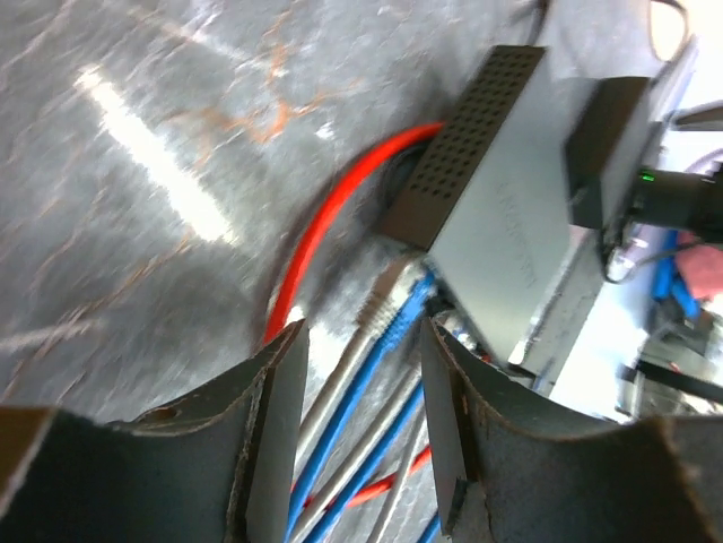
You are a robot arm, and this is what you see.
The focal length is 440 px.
What is the depth separation between the spot at (x=3, y=117) and the spot at (x=581, y=296), the farther of the two? Give it in m. No need to be exact.
0.37 m

Determine the distance from the spot at (x=412, y=183) to the spot at (x=581, y=296). Give it in m. No need to be exact.
0.36 m

What distance is the spot at (x=24, y=252) from the camera at? Give it in m. No need to be exact.
0.10 m

how far between the spot at (x=185, y=43) and the spot at (x=408, y=155)
Give it in m. No need to be exact.
0.10 m

Does the camera see the spot at (x=613, y=76) from a shorter distance than the spot at (x=412, y=183)? (Y/N)
N

